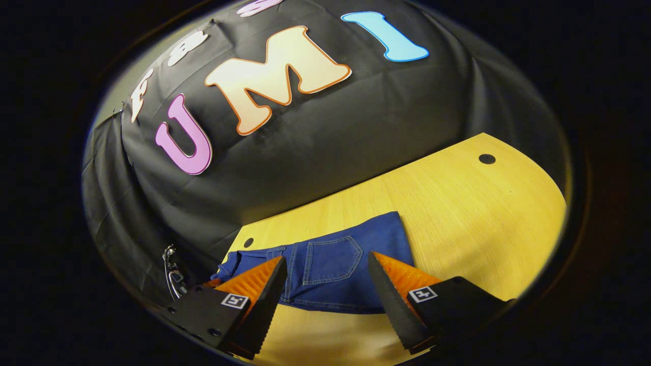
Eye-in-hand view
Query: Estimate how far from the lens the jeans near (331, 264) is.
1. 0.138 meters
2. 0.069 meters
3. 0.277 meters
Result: 3.
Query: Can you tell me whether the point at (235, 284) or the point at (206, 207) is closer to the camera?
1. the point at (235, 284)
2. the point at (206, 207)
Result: 1.
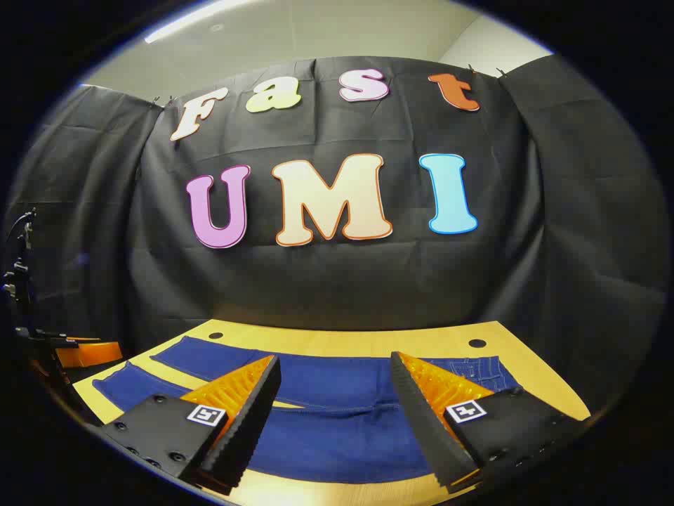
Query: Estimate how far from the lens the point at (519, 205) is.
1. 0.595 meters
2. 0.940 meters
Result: 1.
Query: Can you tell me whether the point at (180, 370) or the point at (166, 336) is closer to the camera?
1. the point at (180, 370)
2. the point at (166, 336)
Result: 1.
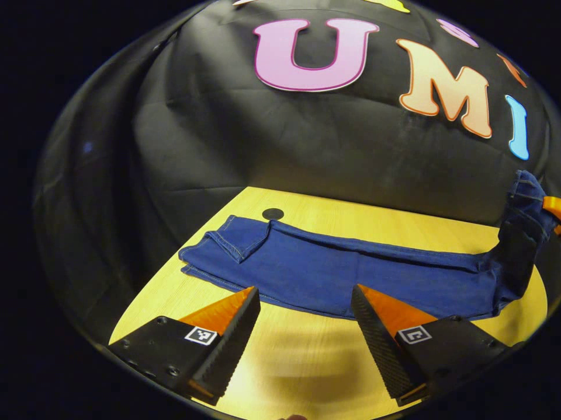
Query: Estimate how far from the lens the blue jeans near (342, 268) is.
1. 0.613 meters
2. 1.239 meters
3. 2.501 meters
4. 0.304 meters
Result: 4.
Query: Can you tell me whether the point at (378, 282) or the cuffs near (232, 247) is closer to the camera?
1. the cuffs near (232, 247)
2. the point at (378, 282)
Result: 2.
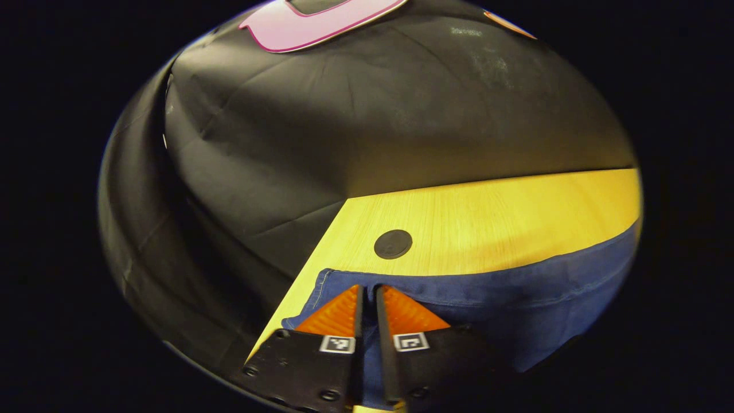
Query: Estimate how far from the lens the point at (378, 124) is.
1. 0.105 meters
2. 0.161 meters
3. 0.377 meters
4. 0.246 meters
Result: 4.
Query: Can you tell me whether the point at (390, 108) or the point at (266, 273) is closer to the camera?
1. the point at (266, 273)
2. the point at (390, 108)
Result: 2.
